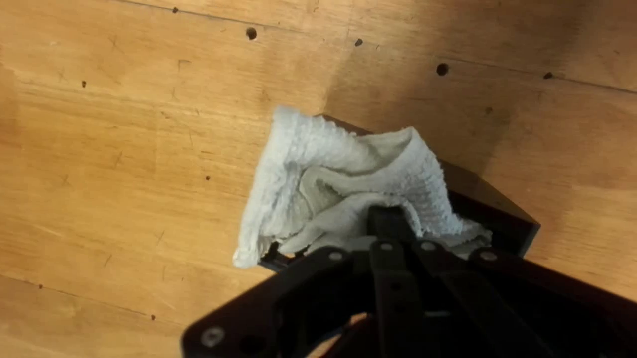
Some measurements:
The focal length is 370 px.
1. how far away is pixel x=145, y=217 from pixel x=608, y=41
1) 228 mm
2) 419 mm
2) 419 mm
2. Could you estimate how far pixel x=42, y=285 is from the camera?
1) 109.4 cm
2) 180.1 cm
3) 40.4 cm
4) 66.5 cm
3) 40.4 cm
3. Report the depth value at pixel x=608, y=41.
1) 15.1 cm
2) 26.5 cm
2) 26.5 cm
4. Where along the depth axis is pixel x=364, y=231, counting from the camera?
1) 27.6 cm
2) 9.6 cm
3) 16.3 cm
3) 16.3 cm
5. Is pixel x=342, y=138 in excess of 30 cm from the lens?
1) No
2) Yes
1) No
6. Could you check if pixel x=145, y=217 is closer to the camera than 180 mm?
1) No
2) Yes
1) No
